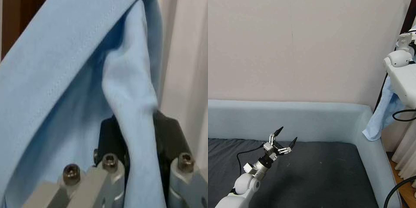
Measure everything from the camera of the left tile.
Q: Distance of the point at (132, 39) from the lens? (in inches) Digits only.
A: 5
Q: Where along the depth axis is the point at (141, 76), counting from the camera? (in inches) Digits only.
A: 4
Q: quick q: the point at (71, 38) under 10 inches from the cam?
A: yes
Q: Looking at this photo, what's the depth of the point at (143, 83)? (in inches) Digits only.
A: 4
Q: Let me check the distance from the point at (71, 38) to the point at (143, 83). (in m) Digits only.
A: 0.05
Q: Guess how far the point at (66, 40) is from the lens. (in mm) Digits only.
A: 121
